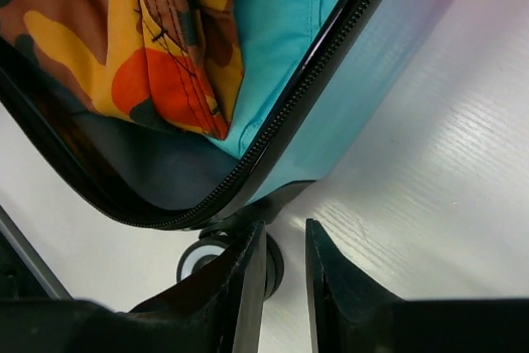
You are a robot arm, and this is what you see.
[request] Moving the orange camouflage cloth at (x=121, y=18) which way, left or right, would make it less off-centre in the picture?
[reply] right
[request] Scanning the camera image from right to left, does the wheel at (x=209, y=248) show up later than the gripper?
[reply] yes
